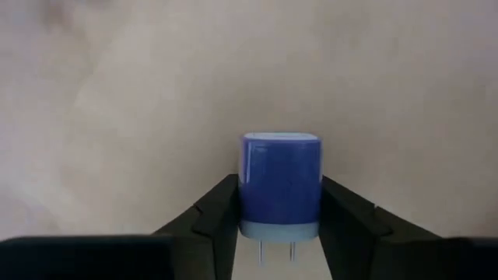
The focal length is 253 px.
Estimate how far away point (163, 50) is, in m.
0.112
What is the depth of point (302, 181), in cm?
8.4
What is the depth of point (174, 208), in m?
0.120
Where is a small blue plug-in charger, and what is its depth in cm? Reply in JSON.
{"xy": [281, 185], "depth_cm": 8.4}
